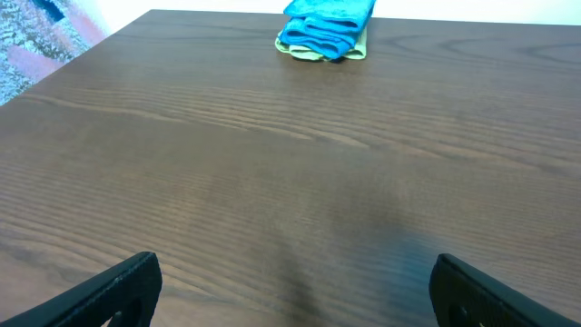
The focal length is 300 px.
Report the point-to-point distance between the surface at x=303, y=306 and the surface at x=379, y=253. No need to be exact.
Measured point to point, the surface at x=303, y=306 and the surface at x=379, y=253 are 7 cm apart.
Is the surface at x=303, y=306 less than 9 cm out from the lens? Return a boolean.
false
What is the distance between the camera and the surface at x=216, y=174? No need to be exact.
The surface at x=216, y=174 is at a depth of 30 cm.
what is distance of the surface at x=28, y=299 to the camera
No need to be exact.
Measured from the camera, the surface at x=28, y=299 is 22 cm away.
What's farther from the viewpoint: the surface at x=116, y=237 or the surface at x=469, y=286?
Checking the surface at x=116, y=237 against the surface at x=469, y=286, the farther from the camera turns out to be the surface at x=116, y=237.
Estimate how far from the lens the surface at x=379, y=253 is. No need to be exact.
Looking through the camera, the surface at x=379, y=253 is about 23 cm away.
